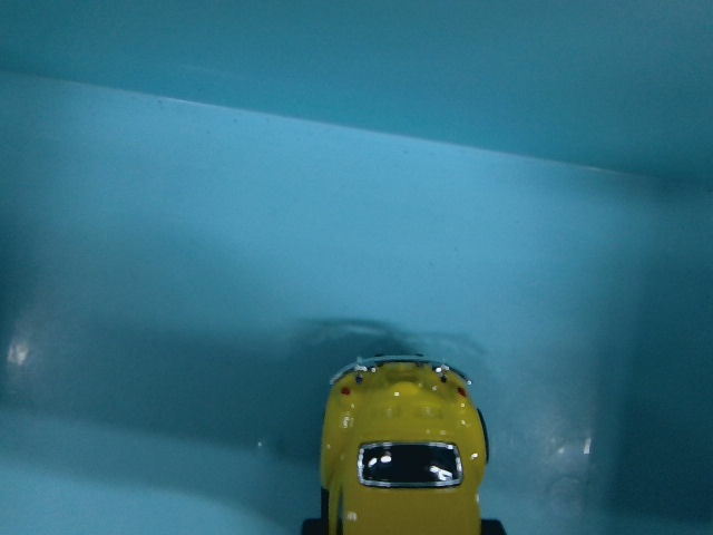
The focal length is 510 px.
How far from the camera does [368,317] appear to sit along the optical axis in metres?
0.167

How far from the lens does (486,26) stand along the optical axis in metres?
0.109

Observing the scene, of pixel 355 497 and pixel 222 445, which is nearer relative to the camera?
pixel 355 497

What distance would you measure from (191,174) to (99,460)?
9.8 cm

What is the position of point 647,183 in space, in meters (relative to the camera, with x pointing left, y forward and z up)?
(-0.096, 0.169, 0.027)

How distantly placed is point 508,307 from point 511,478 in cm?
5.6

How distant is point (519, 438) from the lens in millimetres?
167

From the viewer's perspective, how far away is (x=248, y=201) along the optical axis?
0.550ft

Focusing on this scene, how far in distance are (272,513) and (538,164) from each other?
0.143 m

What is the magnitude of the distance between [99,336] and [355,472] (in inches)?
3.91

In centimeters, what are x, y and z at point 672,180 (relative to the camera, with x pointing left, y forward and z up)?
(-10.4, 16.9, 2.8)

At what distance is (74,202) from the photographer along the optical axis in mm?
167

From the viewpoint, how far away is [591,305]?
167 mm

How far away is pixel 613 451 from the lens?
0.547 feet

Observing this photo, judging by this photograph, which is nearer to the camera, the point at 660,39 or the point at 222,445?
the point at 660,39

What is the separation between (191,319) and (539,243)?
0.116m

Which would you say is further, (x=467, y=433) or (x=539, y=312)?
(x=539, y=312)

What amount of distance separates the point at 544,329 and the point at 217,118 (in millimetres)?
127

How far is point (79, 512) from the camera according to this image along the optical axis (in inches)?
6.53

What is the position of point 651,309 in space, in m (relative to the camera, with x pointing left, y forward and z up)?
(-0.096, 0.167, -0.014)

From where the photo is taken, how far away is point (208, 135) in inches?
6.62
